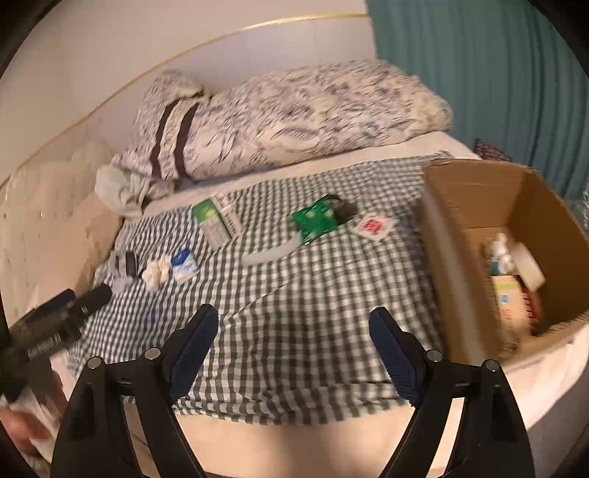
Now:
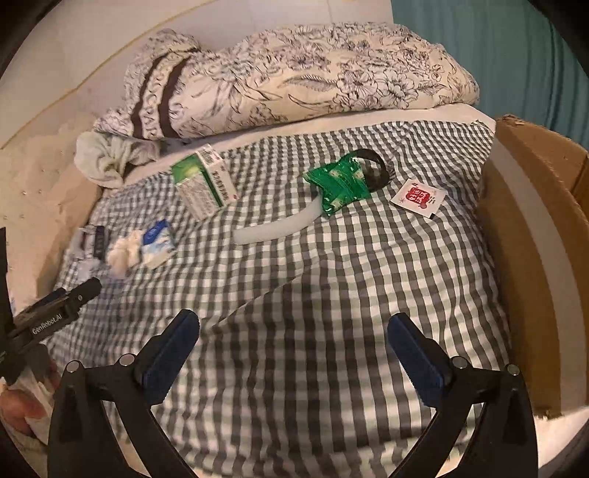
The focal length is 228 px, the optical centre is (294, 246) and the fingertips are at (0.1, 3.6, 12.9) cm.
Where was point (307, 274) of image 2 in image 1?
[290, 283]
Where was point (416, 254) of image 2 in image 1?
[366, 267]
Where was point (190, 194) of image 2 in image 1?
[209, 230]
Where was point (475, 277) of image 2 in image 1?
[411, 281]
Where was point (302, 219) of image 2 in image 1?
[289, 247]
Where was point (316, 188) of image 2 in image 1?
[299, 224]
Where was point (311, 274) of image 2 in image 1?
[293, 283]
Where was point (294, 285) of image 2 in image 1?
[282, 290]
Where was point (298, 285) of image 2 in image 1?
[284, 290]
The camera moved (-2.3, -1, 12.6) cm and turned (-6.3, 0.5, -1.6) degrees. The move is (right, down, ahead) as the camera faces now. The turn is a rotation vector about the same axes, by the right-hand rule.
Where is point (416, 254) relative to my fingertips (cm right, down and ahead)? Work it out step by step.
In image 1: (366, 267)
Lens distortion: too large to triangulate
Depth by eye ≈ 22.0 cm
Right of the camera ≈ 13.1 cm
Down from the camera ≈ 0.8 cm
From the fingertips = (right, down, depth) − fingertips = (13.1, 0.8, 22.0) − (0.1, 3.6, 12.9) = (13.0, -2.8, 9.1) cm
Between the fingers? no
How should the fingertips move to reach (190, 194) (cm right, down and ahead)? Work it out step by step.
In image 1: (209, 230)
Lens distortion: too large to triangulate
Depth by eye ≈ 29.2 cm
Right of the camera ≈ -14.7 cm
Down from the camera ≈ -7.4 cm
From the fingertips = (right, down, depth) − fingertips = (-14.7, -7.4, 29.2) − (0.1, 3.6, 12.9) = (-14.8, -11.0, 16.3) cm
Between the fingers? no
